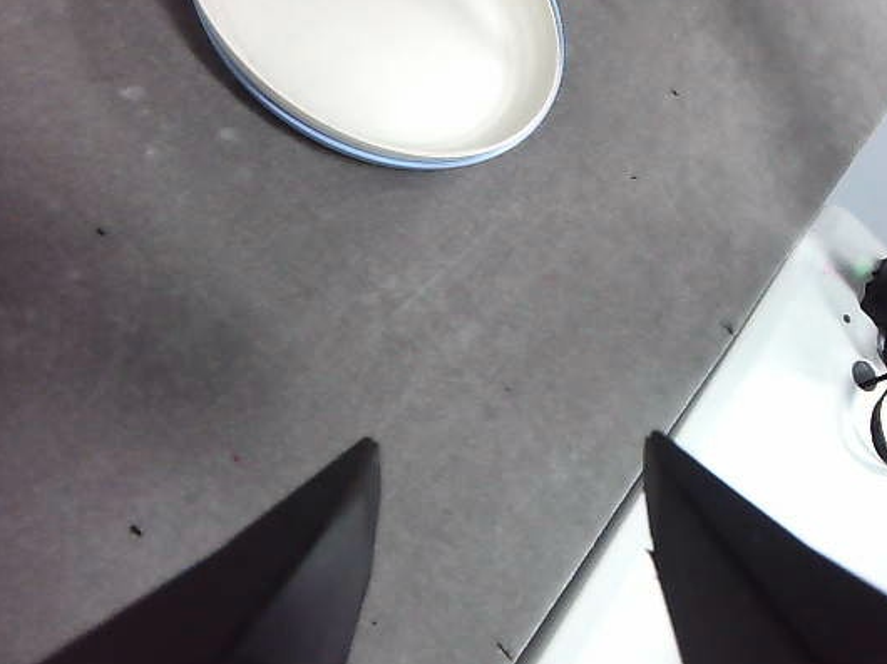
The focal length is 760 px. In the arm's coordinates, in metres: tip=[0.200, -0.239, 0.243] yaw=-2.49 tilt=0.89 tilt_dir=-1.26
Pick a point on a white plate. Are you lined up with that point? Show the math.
White plate: pixel (367, 15)
Spot straight below the gripper: (311, 580)
Offset right in the image ≈ -0.006 m (measured parallel to the ground, though from here the point appears right of the landing spot)
Offset up in the image ≈ 0.281 m
Image right, in the arm's axes = (cos(yaw), sin(yaw)) = (cos(-2.49), sin(-2.49)) = (-0.795, -0.606)
Image up, in the arm's axes = (-sin(yaw), cos(yaw)) = (0.606, -0.795)
Move = offset right × image right + offset up × image up = -0.006 × (-0.795, -0.606) + 0.281 × (0.606, -0.795) = (0.175, -0.220) m
Goal = tip + move = (0.200, -0.239) + (0.175, -0.220) = (0.375, -0.459) m
Length of the move = √(0.175² + (-0.220)²) = 0.281 m
Lined up (within 0.02 m)? 0.281 ≥ 0.02, so no
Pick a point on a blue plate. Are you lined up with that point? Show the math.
Blue plate: pixel (275, 107)
Spot straight below the gripper: (311, 580)
Offset right in the image ≈ -0.044 m
Offset up in the image ≈ 0.202 m
Image right, in the arm's axes = (cos(yaw), sin(yaw)) = (cos(-2.49), sin(-2.49)) = (-0.795, -0.606)
Image up, in the arm's axes = (-sin(yaw), cos(yaw)) = (0.606, -0.795)
Move = offset right × image right + offset up × image up = -0.044 × (-0.795, -0.606) + 0.202 × (0.606, -0.795) = (0.157, -0.134) m
Goal = tip + move = (0.200, -0.239) + (0.157, -0.134) = (0.357, -0.373) m
Length of the move = √(0.157² + (-0.134)²) = 0.206 m
Lined up (within 0.02 m)? 0.206 ≥ 0.02, so no
